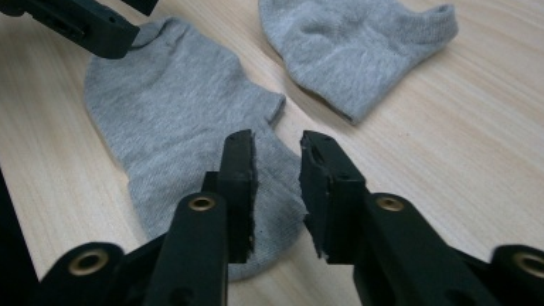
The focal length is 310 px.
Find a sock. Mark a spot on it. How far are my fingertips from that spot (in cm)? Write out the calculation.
Where the fingertips would meet: pixel (274, 159), depth ≈ 11.2 cm
Sock: pixel (172, 97), depth ≈ 16.3 cm
Forward = object depth − fingertip depth = 16.3 − 11.2 = 5.1 cm
Right of the fingertips ≈ -5.0 cm
Down from the fingertips ≈ -2.9 cm
Distance = √(forward² + right² + down²) = √(5.1² + (-5.0)² + (-2.9)²) = 7.7 cm
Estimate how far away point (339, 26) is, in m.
0.160
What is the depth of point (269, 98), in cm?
15.3
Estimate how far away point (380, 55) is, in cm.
15.2
